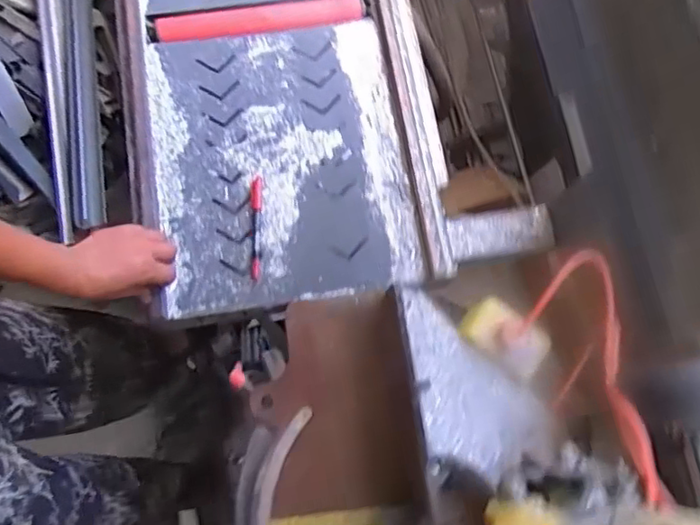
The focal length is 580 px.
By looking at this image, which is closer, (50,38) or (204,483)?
(50,38)

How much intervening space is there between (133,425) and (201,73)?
917 millimetres

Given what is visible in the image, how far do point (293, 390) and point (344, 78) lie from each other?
438 mm

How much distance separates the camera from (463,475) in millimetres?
673

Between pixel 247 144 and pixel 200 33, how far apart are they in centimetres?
19.6

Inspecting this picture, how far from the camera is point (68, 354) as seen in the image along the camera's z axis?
2.619 feet

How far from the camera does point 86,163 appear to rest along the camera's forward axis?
90.8 centimetres

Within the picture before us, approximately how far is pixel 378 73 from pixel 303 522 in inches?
23.51

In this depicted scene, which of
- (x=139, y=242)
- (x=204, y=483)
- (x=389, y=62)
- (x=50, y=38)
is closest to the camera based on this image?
(x=139, y=242)

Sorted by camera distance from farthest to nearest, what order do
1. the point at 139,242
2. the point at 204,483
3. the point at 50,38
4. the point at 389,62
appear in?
the point at 204,483 > the point at 50,38 > the point at 389,62 > the point at 139,242

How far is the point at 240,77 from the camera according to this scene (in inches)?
32.54

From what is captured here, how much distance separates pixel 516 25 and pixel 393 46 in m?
0.833

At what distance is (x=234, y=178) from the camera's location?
0.789 m

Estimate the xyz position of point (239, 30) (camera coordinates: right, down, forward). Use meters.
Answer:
(-0.162, -0.341, 0.851)

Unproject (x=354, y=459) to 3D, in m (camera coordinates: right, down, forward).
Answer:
(0.005, 0.229, 0.675)

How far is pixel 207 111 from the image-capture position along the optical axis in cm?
81.1

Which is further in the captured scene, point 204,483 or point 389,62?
point 204,483

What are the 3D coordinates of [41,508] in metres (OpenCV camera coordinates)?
(-0.331, 0.263, 0.615)

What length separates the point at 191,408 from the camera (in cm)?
137.7

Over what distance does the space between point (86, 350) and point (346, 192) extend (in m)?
0.461

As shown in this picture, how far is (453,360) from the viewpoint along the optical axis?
0.733m

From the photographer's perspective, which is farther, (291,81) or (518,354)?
(291,81)

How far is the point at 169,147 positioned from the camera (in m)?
0.797
